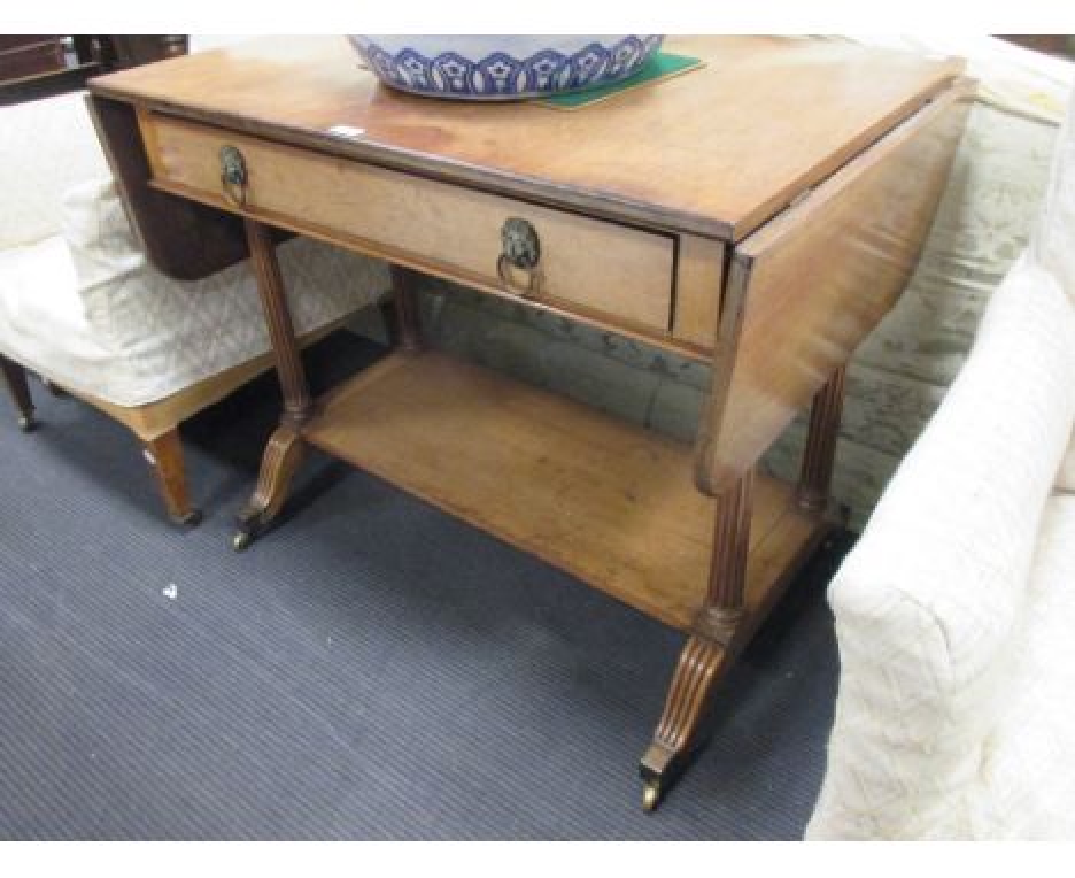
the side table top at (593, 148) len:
0.91 m.
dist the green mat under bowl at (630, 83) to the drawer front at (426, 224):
0.30 m.
